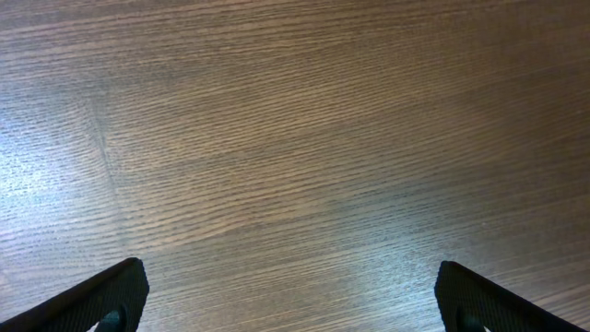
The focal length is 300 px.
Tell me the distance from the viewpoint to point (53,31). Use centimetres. 17.3 centimetres
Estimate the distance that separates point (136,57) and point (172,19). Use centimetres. 3.2 centimetres
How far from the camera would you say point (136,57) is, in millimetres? 180 millimetres
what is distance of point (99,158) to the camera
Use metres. 0.182 metres
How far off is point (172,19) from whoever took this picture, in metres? 0.181 metres
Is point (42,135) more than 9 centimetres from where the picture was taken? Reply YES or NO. YES
